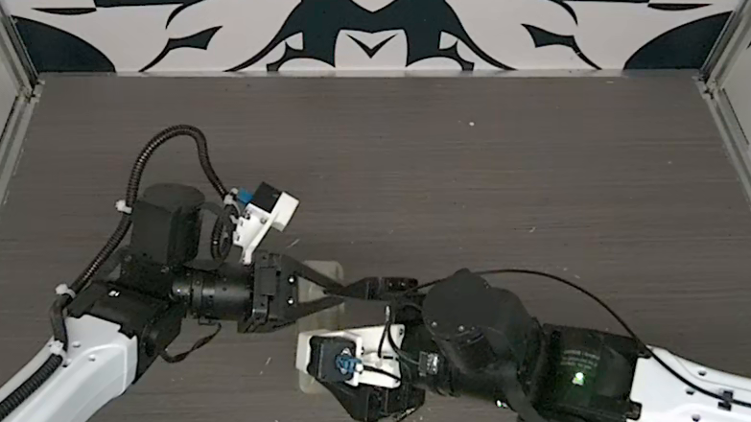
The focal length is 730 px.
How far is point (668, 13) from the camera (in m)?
1.188
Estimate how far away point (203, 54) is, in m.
1.237
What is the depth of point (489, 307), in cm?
51.9
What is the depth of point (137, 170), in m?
0.644
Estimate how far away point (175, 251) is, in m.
0.665
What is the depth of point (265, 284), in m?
0.682
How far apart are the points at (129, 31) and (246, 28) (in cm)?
19.3
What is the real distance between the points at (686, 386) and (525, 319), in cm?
11.4
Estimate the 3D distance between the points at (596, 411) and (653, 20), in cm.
86.6
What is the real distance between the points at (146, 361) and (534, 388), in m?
0.320
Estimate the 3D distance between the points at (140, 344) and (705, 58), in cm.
108.7
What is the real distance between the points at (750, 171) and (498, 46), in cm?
45.0
